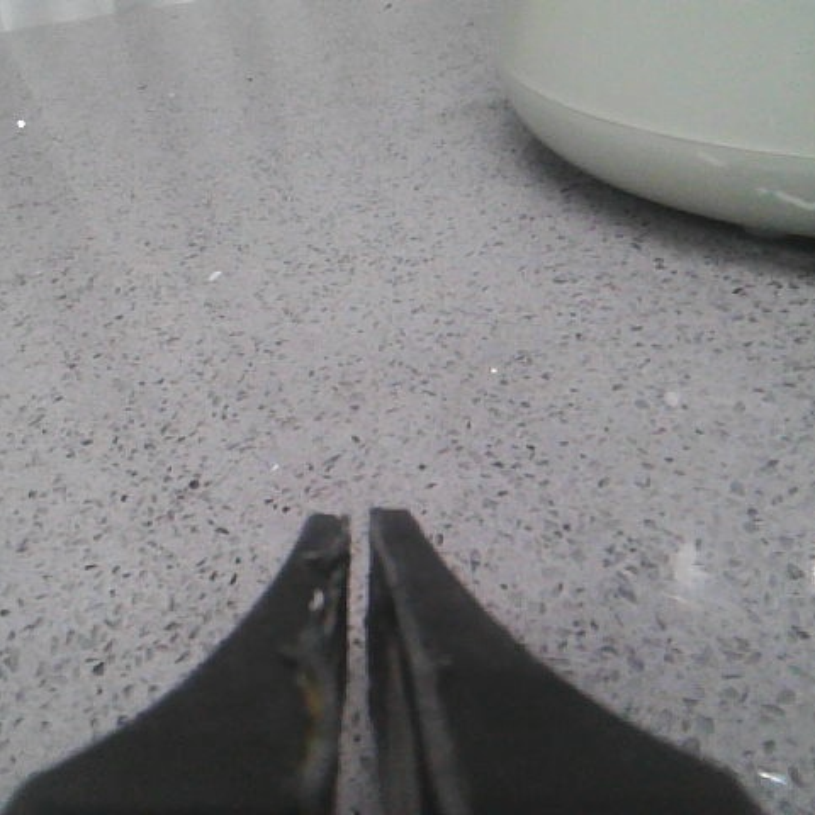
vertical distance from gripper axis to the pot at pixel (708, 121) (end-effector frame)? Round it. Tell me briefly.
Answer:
Looks like 0.06 metres up.
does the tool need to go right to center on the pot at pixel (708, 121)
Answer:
Yep
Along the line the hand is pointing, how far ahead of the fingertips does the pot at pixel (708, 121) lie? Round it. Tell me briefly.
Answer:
About 0.13 metres.
